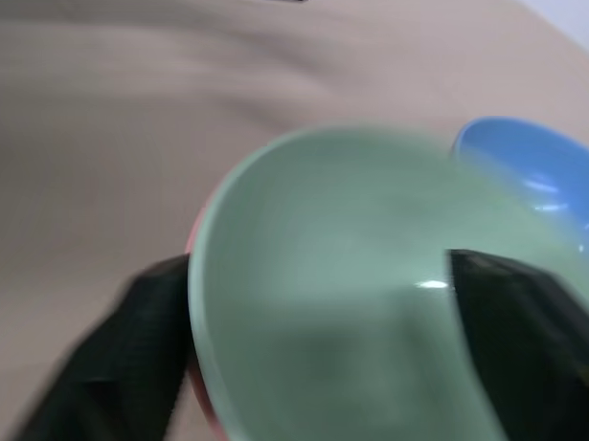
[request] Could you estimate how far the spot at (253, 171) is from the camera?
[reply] 100 mm
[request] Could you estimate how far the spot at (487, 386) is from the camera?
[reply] 80 mm
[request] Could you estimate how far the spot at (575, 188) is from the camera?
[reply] 243 mm
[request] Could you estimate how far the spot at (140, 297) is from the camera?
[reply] 69 mm
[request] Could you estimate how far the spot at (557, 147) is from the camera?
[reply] 243 mm
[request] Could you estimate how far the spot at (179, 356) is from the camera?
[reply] 73 mm
